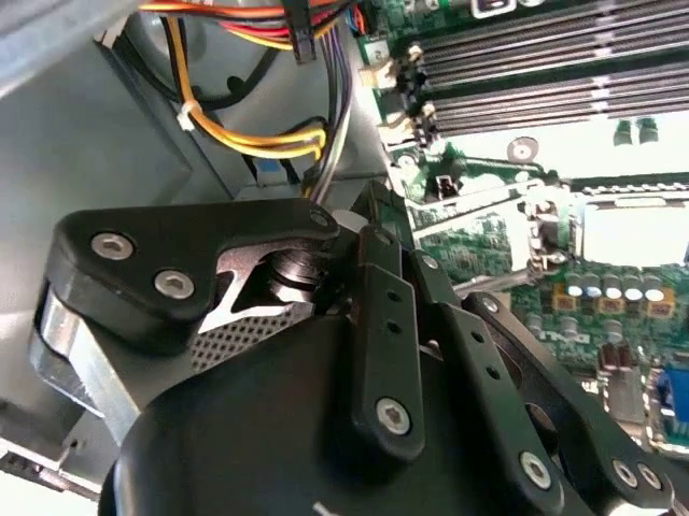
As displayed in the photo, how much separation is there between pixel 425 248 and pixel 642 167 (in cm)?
9.5

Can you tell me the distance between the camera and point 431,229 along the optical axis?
0.640 ft

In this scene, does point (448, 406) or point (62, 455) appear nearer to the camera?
point (448, 406)

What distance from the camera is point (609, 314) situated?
0.20m

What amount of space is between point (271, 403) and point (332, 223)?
0.06m

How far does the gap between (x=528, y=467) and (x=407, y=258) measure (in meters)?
0.07

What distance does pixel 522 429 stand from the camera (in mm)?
75

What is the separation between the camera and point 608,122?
13.8 centimetres

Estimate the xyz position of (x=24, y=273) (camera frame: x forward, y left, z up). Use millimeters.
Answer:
(149, 113, -7)

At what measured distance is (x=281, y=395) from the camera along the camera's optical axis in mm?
68

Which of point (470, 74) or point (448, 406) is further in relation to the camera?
point (470, 74)

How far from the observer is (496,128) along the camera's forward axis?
146mm

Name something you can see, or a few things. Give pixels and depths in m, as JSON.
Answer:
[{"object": "flat silver-grey square", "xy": [635, 231], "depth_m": 0.157}]

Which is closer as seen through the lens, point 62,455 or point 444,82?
point 62,455

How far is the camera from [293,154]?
0.443ft

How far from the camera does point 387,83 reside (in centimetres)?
13.2

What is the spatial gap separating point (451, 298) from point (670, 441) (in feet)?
0.61

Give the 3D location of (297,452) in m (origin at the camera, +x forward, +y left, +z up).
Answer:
(0.061, 0.007, -0.028)
